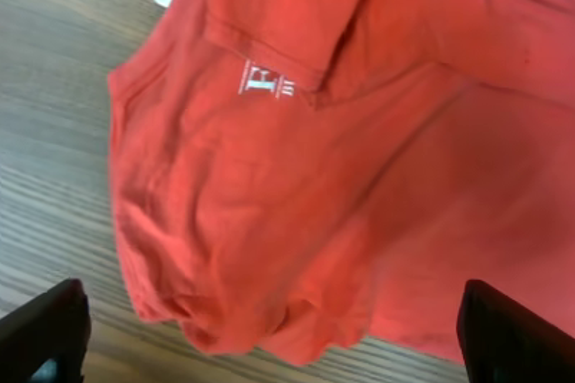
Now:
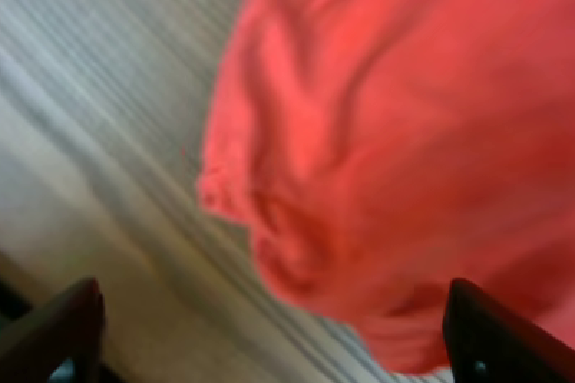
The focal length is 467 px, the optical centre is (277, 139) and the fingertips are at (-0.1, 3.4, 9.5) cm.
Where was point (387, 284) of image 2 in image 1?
[266, 315]
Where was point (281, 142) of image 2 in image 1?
[168, 264]
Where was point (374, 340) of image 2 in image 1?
[280, 350]
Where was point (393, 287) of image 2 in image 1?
[272, 314]
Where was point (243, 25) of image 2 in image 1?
[116, 213]
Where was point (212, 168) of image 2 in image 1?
[135, 296]
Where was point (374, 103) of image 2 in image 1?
[209, 220]
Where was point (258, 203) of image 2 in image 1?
[169, 304]
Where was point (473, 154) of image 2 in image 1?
[277, 221]
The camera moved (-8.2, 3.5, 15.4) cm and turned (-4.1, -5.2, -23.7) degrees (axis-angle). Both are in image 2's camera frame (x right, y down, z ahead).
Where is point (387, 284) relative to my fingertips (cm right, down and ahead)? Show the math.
Same point in image 1: (266, 315)
Lens distortion: small
Without the rotation = (266, 315) rotated by (4.1, 5.2, 23.7) degrees = (246, 268)
Parallax in x = 246 − 387 = -141 px
Pixels from centre = 246 − 277 = -31 px
Depth = (focal length × move right − pixels from centre × move ahead) / parallax = (467 × (-8.2) − (-31) × 15.4) / (-141) = (-3829.4 − (-477.4)) / (-141) = -3352 / (-141) = 23.8 cm
Right of the camera = (x − centre x) × depth / focal length = (387 − 277) × 23.8 / 467 = 5.6 cm
Down from the camera = (y − centre y) × depth / focal length = (284 − 139) × 23.8 / 467 = 7.4 cm
From the fingertips = (right, down, depth) − fingertips = (5.6, 7.4, 23.8) − (-0.1, 3.4, 9.5) = (5.7, 4.0, 14.3) cm
Would closing now pinch that exact spot? no
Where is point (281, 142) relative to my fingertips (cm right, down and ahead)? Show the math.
Same point in image 1: (168, 264)
Lens distortion: small
Without the rotation = (168, 264) rotated by (4.1, 5.2, 23.7) degrees = (179, 184)
Parallax in x = 179 − 281 = -102 px
Pixels from centre = 179 − 277 = -98 px
Depth = (focal length × move right − pixels from centre × move ahead) / parallax = (467 × (-8.2) − (-98) × 15.4) / (-102) = (-3829.4 − (-1509.2)) / (-102) = -2320.2 / (-102) = 22.7 cm
Right of the camera = (x − centre x) × depth / focal length = (281 − 277) × 22.7 / 467 = 0.2 cm
Down from the camera = (y − centre y) × depth / focal length = (142 − 139) × 22.7 / 467 = 0.1 cm
From the fingertips = (right, down, depth) − fingertips = (0.2, 0.1, 22.7) − (-0.1, 3.4, 9.5) = (0.3, -3.3, 13.2) cm
Would closing now pinch that exact spot? no
